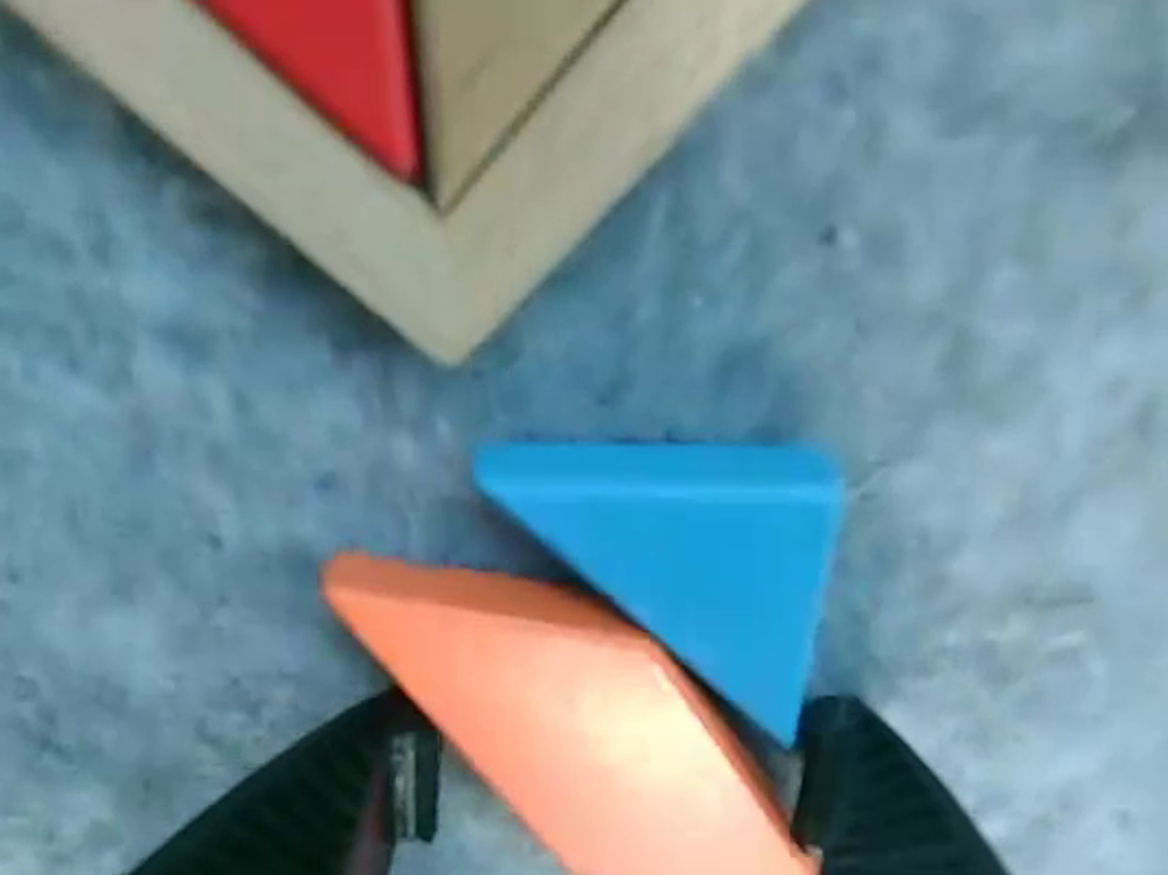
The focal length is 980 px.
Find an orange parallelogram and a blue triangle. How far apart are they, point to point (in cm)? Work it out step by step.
Orange parallelogram: pixel (585, 733), depth: about 10.7 cm
Blue triangle: pixel (694, 550), depth: about 9.4 cm
Gap across the image: about 2.2 cm
Depth gap = 10.7 - 9.4 = 1.3 cm
Total distance = sqrt(gap across the image^2 + depth gap^2) = sqrt(2.2^2 + 1.3^2) = 2.6 cm
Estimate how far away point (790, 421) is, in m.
0.097
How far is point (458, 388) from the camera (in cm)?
9.7
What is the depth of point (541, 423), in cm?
9.8
